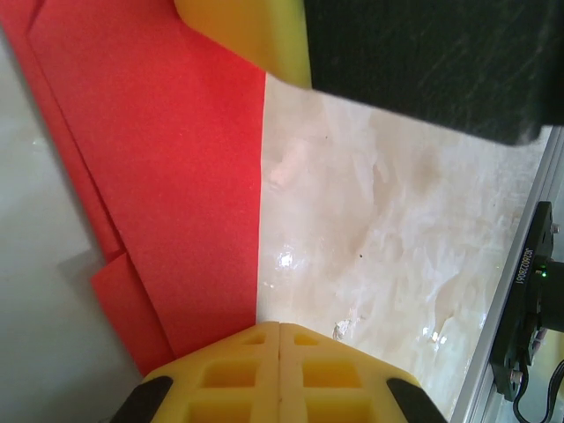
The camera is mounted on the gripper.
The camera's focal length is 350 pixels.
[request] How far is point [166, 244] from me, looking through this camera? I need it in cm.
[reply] About 7.3 cm.
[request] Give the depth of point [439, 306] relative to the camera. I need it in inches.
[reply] About 7.3 in.
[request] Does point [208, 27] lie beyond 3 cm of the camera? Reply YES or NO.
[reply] YES.
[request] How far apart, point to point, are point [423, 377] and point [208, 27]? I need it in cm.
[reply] About 18.7 cm.
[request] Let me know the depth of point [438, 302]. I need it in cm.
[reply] About 18.4 cm.
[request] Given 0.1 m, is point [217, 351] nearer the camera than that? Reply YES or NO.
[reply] YES.
